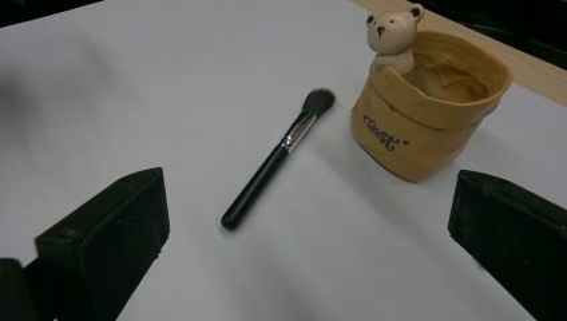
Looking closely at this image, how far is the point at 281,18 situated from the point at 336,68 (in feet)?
0.41

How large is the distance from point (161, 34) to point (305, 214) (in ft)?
0.98

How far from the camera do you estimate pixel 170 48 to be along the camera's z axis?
1.102ft

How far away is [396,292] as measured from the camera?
168 mm

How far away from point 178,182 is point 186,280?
0.07 metres

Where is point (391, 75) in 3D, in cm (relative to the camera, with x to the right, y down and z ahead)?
(6.4, -5.0, 17.1)

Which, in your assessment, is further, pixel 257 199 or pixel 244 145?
pixel 244 145

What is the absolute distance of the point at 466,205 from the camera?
0.274 feet

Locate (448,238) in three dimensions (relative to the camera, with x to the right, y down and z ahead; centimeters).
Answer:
(10.7, 5.1, 18.7)

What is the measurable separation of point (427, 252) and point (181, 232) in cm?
16.0

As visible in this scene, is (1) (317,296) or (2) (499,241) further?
(1) (317,296)

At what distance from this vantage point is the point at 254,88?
0.940 feet

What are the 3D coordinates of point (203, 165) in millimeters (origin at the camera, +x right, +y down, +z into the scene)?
(-63, 4, 230)

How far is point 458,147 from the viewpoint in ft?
0.61

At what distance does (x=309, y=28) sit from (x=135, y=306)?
0.33 metres

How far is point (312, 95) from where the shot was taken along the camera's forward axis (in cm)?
25.8

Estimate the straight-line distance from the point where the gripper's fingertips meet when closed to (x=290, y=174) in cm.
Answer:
11.0

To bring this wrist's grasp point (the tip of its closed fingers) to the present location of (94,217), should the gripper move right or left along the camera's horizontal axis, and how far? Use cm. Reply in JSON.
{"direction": "left", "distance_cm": 4.9}

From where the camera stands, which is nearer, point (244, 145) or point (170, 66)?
point (244, 145)

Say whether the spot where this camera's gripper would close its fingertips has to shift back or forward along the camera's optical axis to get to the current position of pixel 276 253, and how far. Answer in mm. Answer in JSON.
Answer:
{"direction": "forward", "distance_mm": 73}

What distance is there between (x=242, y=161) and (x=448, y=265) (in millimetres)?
158

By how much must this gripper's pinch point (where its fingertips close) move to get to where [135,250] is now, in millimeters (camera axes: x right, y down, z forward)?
(-45, 16, -41)

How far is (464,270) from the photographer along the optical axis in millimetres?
174

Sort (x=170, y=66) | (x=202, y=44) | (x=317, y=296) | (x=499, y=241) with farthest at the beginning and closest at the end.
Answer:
1. (x=202, y=44)
2. (x=170, y=66)
3. (x=317, y=296)
4. (x=499, y=241)

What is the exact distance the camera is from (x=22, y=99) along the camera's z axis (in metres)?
0.29

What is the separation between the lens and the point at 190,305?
0.17 meters

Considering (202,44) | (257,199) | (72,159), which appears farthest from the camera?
(202,44)
